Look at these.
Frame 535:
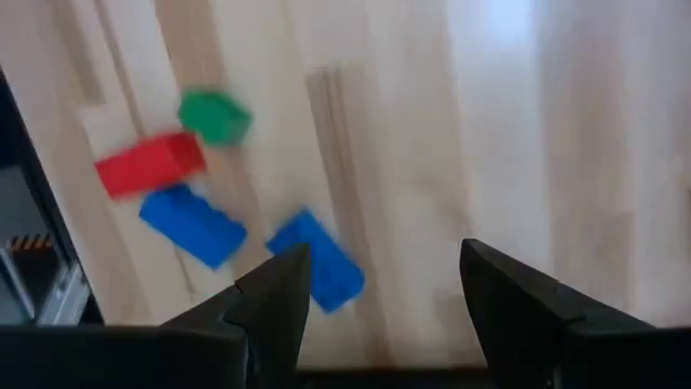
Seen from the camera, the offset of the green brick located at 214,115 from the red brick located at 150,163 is 1.9 inches to the right, 1.1 inches up and 0.6 inches back.
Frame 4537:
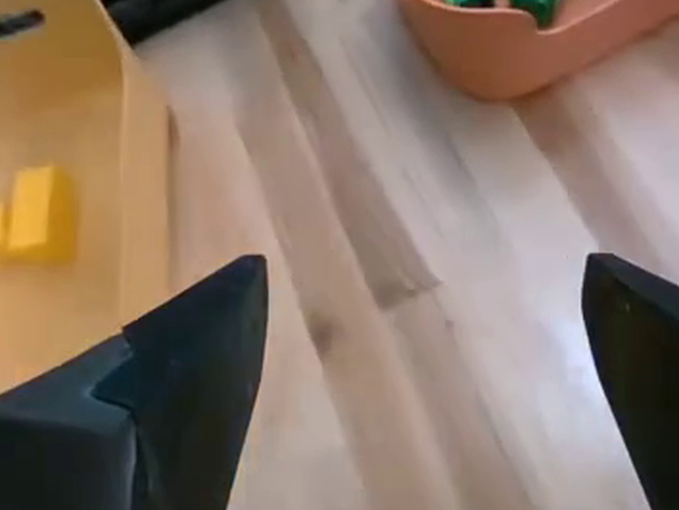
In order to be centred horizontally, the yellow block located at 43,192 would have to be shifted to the right.
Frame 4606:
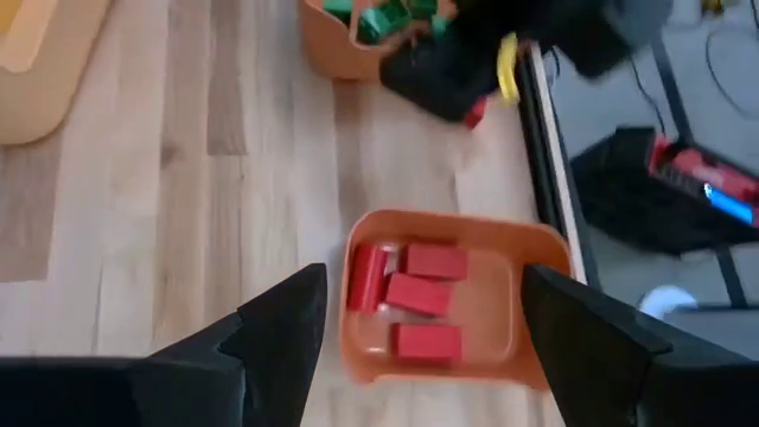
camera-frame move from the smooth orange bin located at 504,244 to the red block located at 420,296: 3.6 inches to the left, 1.8 inches down and 1.4 inches back
